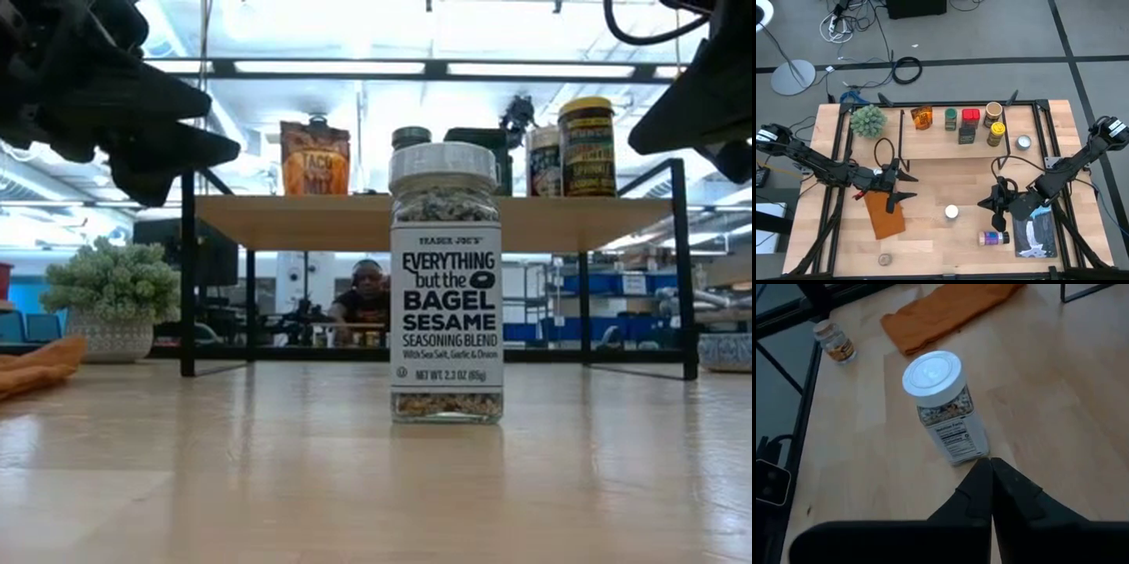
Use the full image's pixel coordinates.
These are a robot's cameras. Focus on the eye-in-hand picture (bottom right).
Guess how far pixel (963, 495) is from the lens. No need to be exact.
Answer:
Roughly 70 millimeters.
Which of the two, pixel (1010, 366) or the jar located at (945, 409), is further from the camera?
Answer:
Pixel (1010, 366).
does pixel (928, 496) exceed 100 millimeters in distance from the camera
Return a boolean.
Answer:
True
